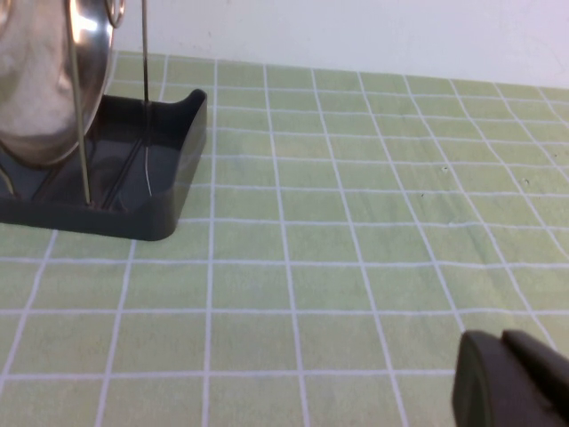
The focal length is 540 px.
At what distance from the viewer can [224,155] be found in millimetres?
427

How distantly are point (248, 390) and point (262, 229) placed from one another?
0.12m

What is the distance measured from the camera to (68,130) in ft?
1.24

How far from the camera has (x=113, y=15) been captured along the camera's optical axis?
12.98 inches

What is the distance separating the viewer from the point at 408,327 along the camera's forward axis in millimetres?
320

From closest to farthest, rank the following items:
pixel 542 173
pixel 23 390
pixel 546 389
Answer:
pixel 546 389, pixel 23 390, pixel 542 173

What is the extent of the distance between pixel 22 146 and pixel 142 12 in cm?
23.5

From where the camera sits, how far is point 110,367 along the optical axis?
277mm

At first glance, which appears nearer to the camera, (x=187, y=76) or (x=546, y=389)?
(x=546, y=389)

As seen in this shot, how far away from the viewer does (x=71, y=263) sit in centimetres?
32.5

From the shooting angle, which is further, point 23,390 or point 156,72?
point 156,72

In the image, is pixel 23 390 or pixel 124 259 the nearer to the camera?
pixel 23 390

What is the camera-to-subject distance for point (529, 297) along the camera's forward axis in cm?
35.3

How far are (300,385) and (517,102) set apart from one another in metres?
0.41

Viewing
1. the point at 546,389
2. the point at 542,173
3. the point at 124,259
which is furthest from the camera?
the point at 542,173

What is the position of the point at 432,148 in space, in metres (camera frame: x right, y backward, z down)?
(0.131, -0.472, -0.068)

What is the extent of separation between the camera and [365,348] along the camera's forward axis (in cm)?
30.6

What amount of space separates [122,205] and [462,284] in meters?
0.23

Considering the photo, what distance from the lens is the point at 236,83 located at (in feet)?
1.69

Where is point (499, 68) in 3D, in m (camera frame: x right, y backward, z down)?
(0.229, -0.576, -0.166)

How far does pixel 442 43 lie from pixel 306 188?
257mm

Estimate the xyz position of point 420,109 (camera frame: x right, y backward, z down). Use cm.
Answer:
(13.2, -51.9, -11.1)

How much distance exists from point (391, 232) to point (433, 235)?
0.101 feet
